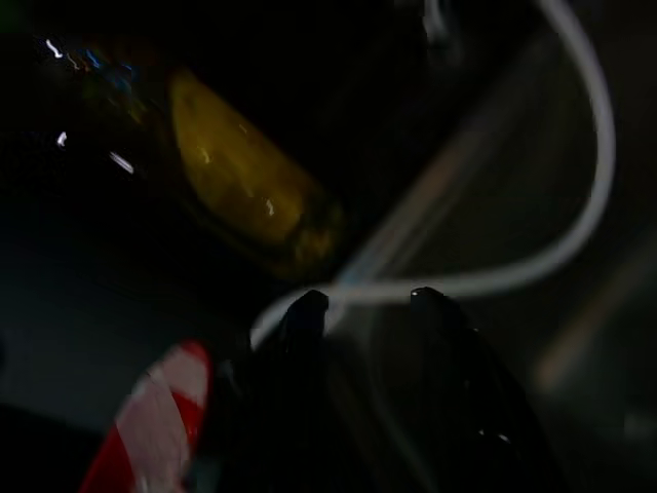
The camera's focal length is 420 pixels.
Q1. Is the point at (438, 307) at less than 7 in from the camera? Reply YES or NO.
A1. YES

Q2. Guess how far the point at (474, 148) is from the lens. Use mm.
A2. 346

